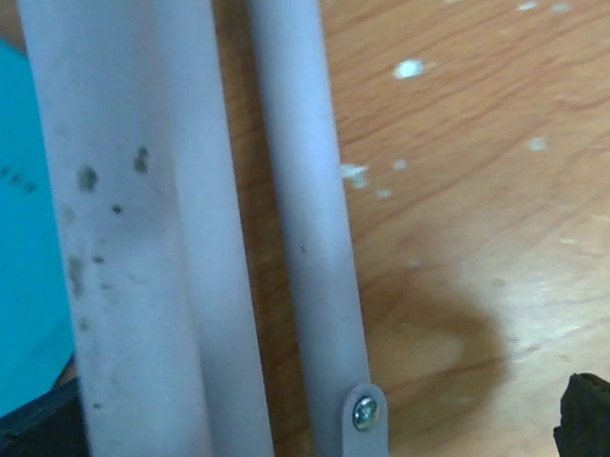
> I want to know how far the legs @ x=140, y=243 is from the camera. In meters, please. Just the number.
0.054
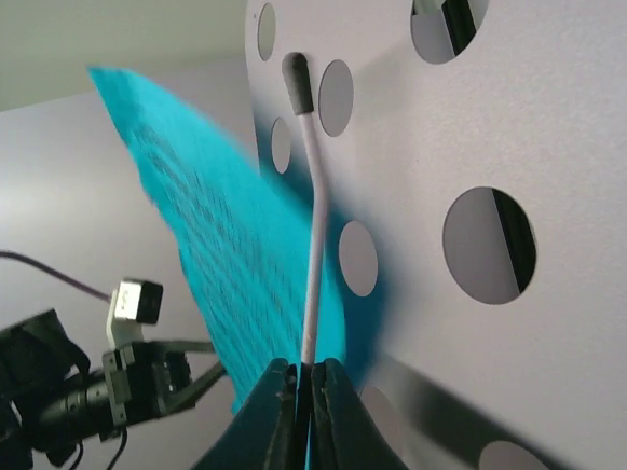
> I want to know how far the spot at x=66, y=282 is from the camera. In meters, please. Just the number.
0.606
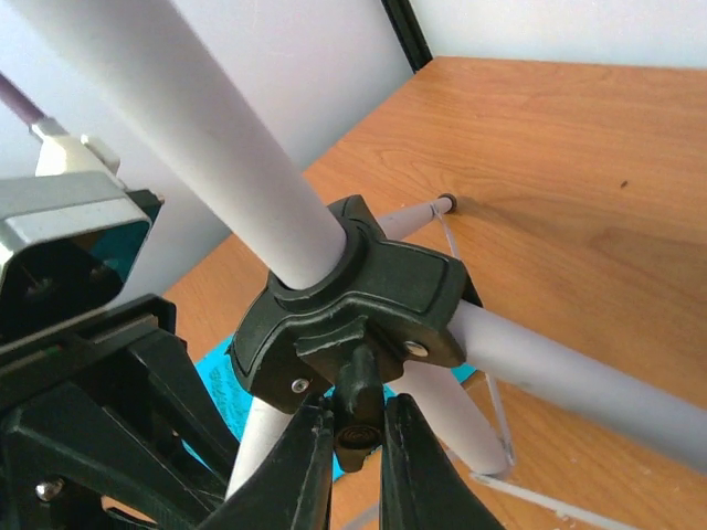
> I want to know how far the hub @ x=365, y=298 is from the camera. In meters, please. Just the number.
0.098
